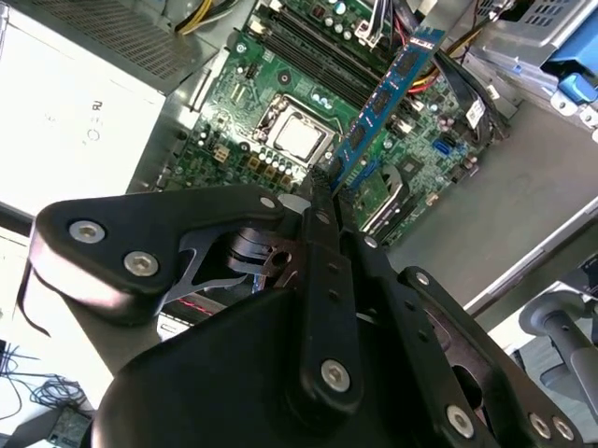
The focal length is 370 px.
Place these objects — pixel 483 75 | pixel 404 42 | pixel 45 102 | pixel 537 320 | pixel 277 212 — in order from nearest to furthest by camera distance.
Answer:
pixel 277 212 → pixel 45 102 → pixel 404 42 → pixel 483 75 → pixel 537 320

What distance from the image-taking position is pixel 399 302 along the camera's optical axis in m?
0.093

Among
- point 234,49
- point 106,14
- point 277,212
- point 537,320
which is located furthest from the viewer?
point 537,320

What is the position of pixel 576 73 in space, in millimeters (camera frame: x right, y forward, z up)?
(139, 182, 74)

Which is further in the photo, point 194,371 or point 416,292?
point 416,292

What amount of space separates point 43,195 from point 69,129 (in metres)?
0.051

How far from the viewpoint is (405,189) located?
0.992ft

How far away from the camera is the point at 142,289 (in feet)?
0.224

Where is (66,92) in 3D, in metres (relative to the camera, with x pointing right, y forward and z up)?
(-0.118, 0.188, 0.066)

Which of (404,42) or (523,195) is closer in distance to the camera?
(404,42)

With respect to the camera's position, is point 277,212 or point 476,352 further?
point 277,212

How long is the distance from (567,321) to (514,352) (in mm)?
96

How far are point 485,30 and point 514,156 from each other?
11.4 centimetres

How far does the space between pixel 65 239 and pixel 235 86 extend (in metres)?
0.282

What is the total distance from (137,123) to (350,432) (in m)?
0.186

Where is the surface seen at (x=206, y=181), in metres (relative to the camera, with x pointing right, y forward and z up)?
(-0.091, 0.374, 0.041)

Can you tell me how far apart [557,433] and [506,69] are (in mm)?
230

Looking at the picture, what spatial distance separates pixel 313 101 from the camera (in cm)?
32.9

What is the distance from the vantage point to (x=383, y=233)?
15.74 inches

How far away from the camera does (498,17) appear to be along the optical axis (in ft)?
0.809

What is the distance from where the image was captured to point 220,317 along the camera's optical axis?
0.073 meters

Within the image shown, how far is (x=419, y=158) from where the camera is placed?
1.169 feet

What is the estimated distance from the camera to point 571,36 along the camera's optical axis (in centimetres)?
18.5
